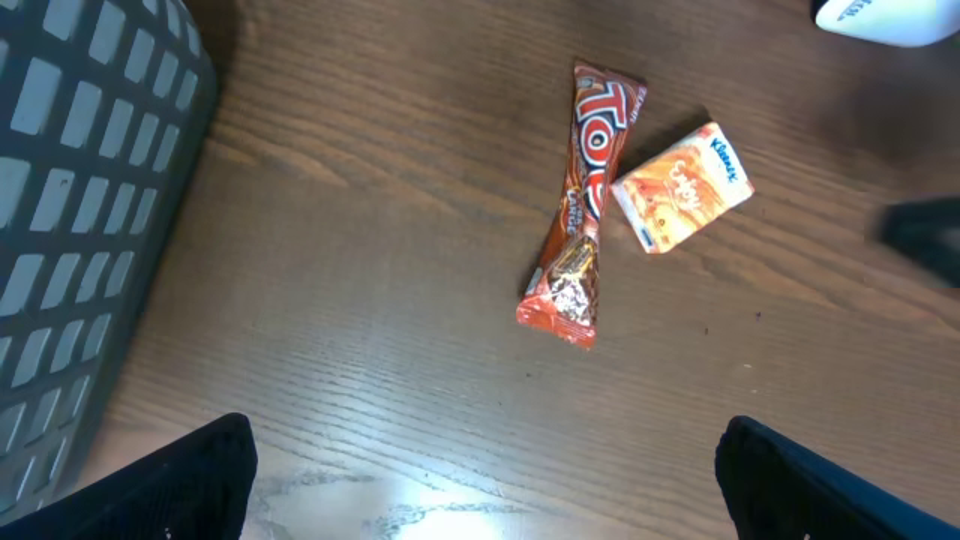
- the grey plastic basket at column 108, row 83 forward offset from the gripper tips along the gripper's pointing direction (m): 0.145
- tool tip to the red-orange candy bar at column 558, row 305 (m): 0.213
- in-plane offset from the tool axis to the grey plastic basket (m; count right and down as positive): [-0.157, -0.054]
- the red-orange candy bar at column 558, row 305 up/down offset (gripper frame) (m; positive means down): 0.080
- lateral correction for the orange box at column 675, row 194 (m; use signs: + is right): 0.119
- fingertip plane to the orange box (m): 0.220
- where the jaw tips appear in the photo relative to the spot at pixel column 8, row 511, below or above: above
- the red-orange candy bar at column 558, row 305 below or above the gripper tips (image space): above
